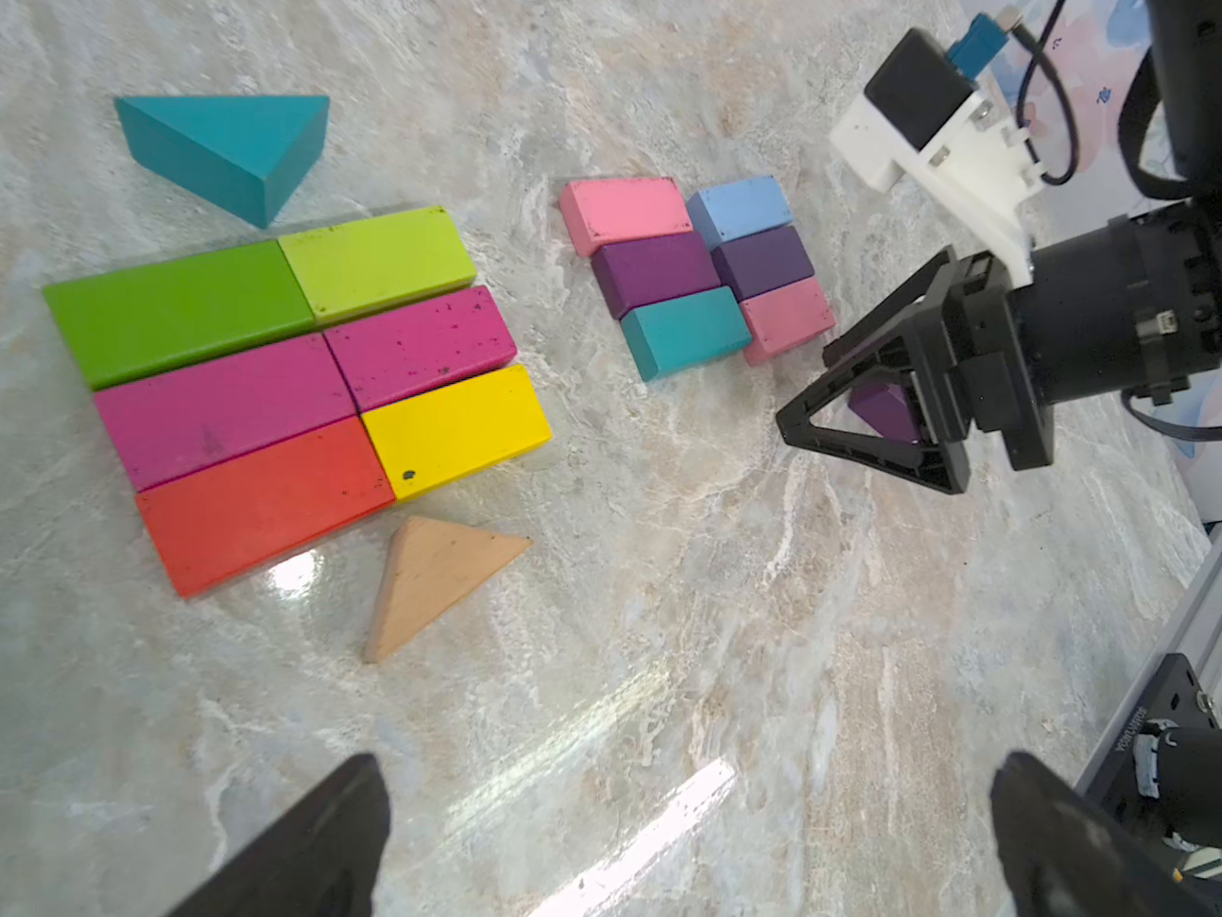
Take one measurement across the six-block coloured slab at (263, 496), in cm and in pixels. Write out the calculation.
Physical size ≈ 3.0 cm
Opposite edges: (246, 454), (288, 553)
Apparent size = √((288 − 246)² + (553 − 454)²) = 108 px
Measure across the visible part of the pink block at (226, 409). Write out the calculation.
Physical size ≈ 2.8 cm
Opposite edges: (209, 361), (242, 454)
Apparent size = √((242 − 209)² + (454 − 361)²) = 99 px
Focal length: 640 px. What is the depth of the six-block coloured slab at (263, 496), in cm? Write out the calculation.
Depth = focal length × physical size / apparent size = 640 × 3.0 / 108 = 17.8 cm
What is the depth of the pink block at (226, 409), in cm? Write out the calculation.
Depth = focal length × physical size / apparent size = 640 × 2.8 / 99 = 18.1 cm
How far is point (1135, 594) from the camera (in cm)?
47.7
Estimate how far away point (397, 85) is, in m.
0.268
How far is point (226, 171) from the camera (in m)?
0.202
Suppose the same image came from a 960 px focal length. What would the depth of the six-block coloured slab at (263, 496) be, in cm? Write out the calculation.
Depth = focal length × physical size / apparent size = 960 × 3.0 / 108 = 26.7 cm
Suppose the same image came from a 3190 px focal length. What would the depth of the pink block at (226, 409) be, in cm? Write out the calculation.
Depth = focal length × physical size / apparent size = 3190 × 2.8 / 99 = 90.2 cm
